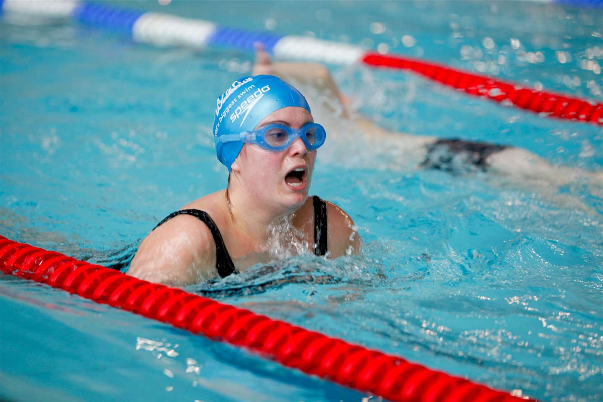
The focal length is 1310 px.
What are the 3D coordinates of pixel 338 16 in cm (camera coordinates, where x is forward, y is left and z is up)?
(1758, -50, 248)

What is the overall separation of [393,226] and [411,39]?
845cm

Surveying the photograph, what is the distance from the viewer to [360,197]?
7707 mm

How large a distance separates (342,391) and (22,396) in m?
0.95

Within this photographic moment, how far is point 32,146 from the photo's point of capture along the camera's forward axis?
28.6 feet

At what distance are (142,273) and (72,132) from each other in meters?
4.80

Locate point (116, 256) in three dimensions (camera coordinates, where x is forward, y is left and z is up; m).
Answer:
(5.50, 0.78, -0.23)

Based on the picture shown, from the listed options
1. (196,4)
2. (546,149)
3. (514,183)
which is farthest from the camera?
(196,4)

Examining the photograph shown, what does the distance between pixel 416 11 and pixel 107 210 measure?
11.2m

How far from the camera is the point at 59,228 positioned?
6.56 metres

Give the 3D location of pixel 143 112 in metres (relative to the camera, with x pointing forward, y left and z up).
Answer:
(10.30, 1.24, 0.70)

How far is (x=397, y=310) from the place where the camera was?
187 inches

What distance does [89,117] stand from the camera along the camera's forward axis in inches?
389

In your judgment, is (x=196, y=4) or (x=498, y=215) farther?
(x=196, y=4)

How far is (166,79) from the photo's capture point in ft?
38.9

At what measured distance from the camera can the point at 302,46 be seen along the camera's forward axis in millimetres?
14000

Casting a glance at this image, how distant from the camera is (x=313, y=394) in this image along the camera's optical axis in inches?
155

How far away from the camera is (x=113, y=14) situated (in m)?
15.7

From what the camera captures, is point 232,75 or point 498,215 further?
point 232,75

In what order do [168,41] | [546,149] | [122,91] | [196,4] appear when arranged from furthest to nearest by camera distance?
[196,4] → [168,41] → [122,91] → [546,149]

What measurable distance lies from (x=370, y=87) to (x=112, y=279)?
718cm

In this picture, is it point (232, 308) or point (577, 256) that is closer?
point (232, 308)

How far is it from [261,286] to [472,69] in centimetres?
819
